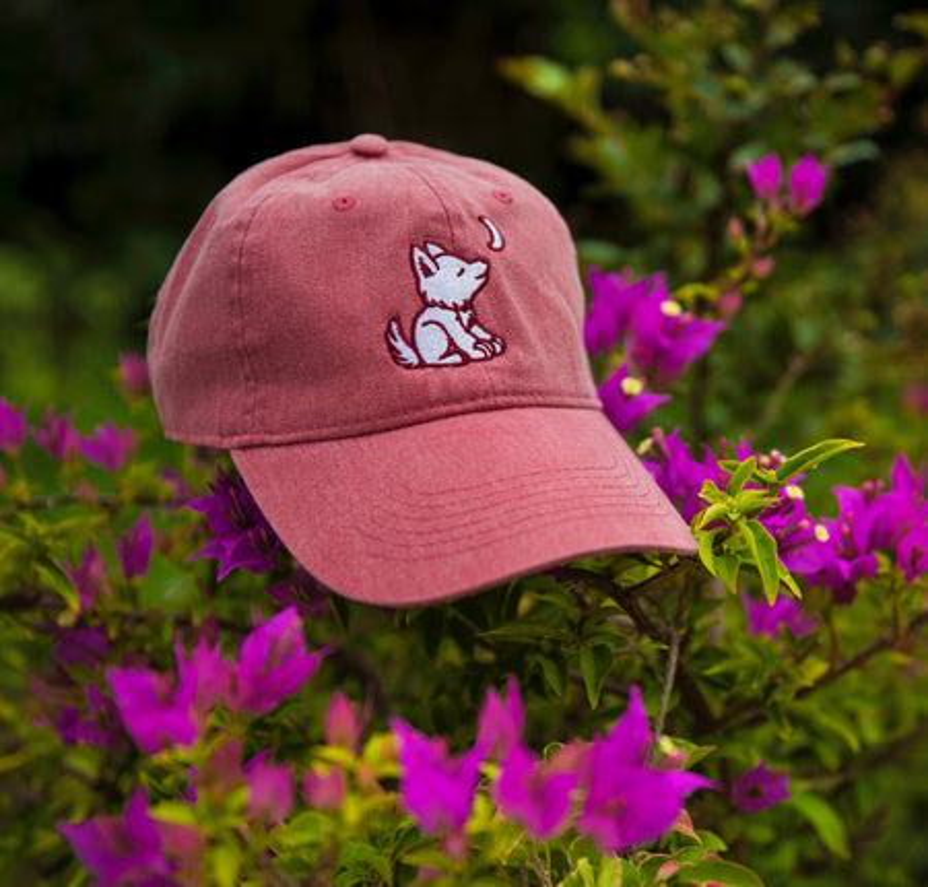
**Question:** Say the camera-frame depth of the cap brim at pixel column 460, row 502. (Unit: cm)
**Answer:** Approximately 58.4 centimeters.

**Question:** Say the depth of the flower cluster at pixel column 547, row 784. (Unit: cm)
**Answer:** Approximately 48.4 centimeters.

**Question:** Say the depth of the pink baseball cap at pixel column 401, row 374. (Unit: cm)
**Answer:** Approximately 61.4 centimeters.

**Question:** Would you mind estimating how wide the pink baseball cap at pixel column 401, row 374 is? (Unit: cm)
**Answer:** 18.2 centimeters

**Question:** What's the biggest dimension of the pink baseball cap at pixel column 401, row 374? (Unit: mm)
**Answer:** My estimate is 258 millimeters.

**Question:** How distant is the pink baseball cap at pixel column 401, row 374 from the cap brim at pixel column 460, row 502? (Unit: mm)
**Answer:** Around 67 millimeters.

